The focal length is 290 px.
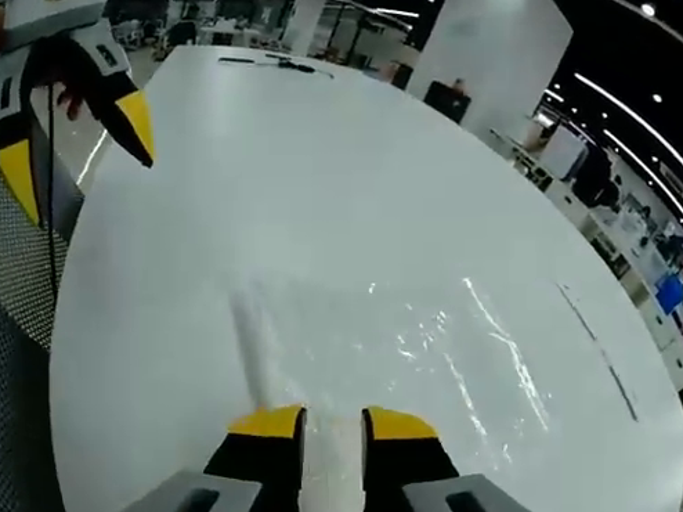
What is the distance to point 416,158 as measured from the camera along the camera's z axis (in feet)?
1.720

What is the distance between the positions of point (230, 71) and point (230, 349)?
76.3 cm

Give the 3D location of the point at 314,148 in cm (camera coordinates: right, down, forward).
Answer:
(-3.7, -15.0, 39.0)

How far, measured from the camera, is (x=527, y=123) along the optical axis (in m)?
1.912

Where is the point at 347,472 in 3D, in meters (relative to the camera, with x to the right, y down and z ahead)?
(0.005, 0.115, 0.126)

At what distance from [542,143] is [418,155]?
2148 millimetres

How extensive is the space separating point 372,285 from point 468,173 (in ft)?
1.608

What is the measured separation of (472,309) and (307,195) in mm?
199

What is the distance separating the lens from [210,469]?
0.059 metres

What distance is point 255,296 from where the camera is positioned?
188mm

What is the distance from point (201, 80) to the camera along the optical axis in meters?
0.508

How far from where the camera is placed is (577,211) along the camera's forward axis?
159.3 cm

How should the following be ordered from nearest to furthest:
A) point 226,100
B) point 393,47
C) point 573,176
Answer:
1. point 226,100
2. point 573,176
3. point 393,47

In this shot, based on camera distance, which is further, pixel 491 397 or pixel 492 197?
pixel 492 197

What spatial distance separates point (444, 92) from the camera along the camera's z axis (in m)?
2.125

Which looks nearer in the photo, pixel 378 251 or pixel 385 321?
pixel 385 321

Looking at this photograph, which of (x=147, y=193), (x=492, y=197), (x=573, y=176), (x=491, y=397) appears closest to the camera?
(x=491, y=397)

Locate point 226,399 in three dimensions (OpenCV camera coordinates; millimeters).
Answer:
(-61, 76, 134)

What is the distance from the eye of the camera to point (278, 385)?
0.151 meters

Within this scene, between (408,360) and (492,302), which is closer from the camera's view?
(408,360)

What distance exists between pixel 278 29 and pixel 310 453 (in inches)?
240.19

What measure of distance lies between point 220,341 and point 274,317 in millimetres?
39

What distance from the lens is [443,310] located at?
0.799ft
